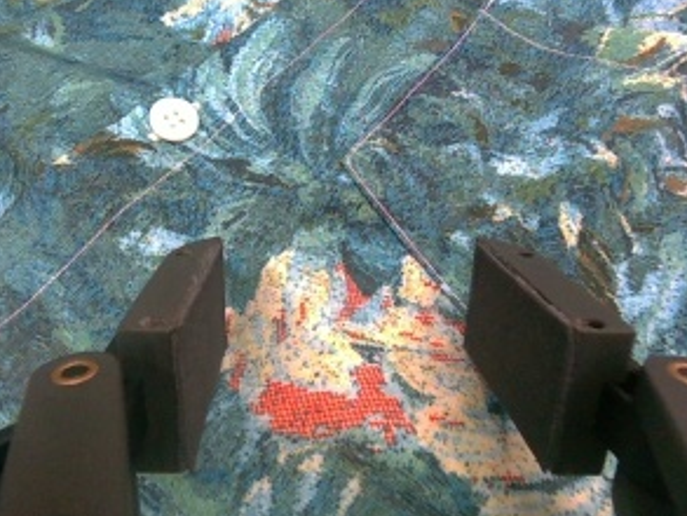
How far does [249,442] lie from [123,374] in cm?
3.7

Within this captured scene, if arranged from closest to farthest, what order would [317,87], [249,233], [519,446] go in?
[519,446], [249,233], [317,87]

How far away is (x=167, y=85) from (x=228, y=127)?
0.03 metres

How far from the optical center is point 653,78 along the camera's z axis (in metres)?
0.15

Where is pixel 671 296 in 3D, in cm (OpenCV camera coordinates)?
(7.3, 0.9, 11.9)

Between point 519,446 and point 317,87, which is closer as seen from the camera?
point 519,446

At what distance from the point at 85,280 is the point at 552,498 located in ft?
0.34

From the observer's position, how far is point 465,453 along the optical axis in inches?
3.89

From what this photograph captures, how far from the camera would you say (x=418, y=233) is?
124mm

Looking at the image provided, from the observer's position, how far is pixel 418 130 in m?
0.14

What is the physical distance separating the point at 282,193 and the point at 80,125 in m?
0.06

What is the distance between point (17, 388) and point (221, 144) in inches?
2.92

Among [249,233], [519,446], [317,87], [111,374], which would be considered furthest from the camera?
[317,87]

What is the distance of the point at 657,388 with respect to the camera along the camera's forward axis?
6.5 centimetres

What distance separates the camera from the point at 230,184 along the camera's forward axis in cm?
12.7

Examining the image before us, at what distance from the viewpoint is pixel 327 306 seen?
0.363 feet

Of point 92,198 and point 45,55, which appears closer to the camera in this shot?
point 92,198

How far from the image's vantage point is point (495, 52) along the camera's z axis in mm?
158

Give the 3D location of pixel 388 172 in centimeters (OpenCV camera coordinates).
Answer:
(1.1, -2.2, 13.2)

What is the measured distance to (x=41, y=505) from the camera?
4.5cm

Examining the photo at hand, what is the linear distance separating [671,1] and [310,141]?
0.12m

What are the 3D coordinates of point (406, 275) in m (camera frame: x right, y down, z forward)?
(0.014, 0.004, 0.118)

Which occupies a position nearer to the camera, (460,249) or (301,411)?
(301,411)
